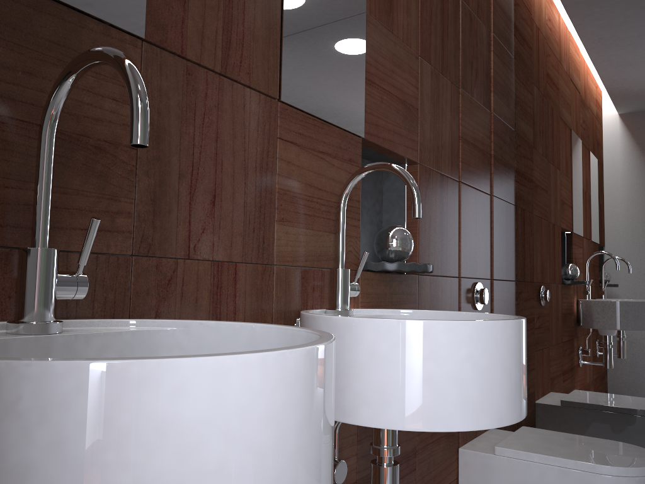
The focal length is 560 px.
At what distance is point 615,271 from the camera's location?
83.5 inches

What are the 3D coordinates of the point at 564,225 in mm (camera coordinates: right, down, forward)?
(967, -67, 2237)

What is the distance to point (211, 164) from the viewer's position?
93cm

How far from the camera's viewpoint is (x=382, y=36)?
1443mm

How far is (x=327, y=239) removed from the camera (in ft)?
3.96

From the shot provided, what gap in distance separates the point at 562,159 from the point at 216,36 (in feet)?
5.72

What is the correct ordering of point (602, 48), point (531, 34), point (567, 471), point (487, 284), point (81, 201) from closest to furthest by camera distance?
point (81, 201), point (567, 471), point (487, 284), point (602, 48), point (531, 34)

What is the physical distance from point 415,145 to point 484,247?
627 mm

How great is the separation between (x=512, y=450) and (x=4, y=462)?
1.63 metres

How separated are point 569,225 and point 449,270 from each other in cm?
76

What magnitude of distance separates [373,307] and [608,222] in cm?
127

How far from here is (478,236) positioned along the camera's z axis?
1.98 metres

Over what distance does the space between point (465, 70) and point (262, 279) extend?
127 cm

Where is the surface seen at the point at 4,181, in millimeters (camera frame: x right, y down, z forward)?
(-373, -70, 654)

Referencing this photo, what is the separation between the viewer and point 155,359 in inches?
13.9

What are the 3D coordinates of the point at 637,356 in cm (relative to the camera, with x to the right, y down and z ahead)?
(116, 42, 206)

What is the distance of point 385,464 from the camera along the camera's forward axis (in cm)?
105

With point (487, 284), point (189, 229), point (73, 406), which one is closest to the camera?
point (73, 406)

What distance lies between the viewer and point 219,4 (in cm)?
95

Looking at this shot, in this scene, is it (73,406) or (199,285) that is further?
(199,285)

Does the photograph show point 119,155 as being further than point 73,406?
Yes

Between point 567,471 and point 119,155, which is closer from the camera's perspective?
point 119,155

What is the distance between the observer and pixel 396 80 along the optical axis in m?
1.50
